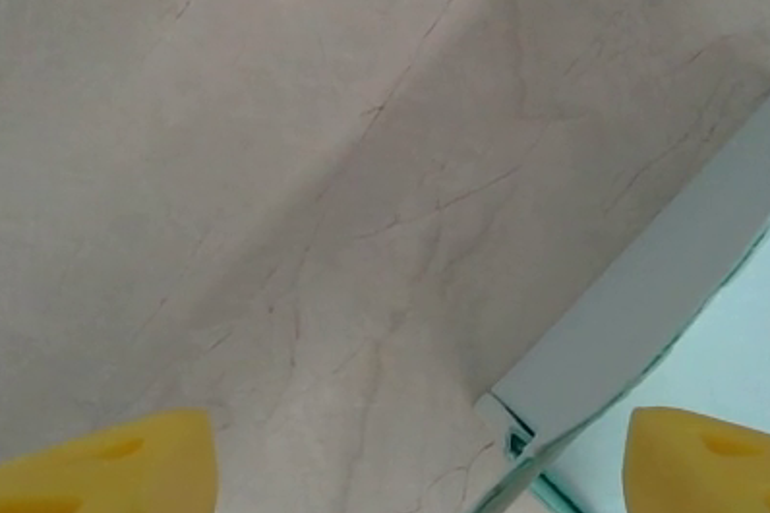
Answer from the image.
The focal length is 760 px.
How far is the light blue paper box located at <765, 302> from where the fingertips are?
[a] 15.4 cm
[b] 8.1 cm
[b]
